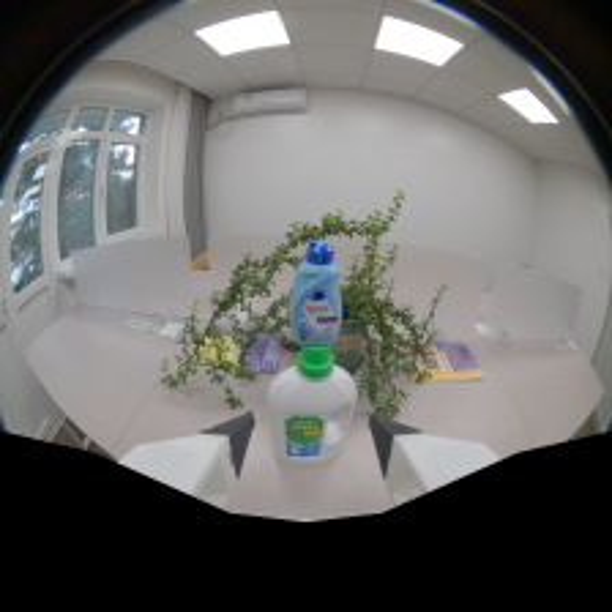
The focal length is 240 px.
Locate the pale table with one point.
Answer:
(96, 362)

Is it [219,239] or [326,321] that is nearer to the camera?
[326,321]

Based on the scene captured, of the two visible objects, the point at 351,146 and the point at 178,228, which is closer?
the point at 351,146

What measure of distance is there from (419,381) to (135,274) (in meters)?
1.08

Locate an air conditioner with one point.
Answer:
[271,102]

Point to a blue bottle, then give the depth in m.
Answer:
[315, 304], 0.239 m

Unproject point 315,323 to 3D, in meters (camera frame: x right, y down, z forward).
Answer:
(0.010, 0.017, 0.248)

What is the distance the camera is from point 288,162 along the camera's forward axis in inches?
82.77

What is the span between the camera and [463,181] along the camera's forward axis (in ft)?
6.32

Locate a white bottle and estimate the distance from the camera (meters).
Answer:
(312, 408), 0.282 meters

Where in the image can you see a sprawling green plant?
(375, 293)

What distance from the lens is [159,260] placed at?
757mm

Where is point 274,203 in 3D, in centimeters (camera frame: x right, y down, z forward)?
(-32.9, -108.9, 231.7)

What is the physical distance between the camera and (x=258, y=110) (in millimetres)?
1799

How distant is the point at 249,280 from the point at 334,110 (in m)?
2.39

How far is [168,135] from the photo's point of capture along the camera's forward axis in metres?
1.49

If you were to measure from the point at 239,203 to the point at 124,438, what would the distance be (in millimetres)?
2474

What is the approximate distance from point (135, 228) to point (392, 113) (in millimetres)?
2800

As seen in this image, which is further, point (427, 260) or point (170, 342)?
point (170, 342)

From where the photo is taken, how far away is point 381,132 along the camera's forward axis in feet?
6.06

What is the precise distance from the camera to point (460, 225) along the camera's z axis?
2161 millimetres

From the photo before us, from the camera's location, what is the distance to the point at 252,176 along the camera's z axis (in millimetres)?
2192
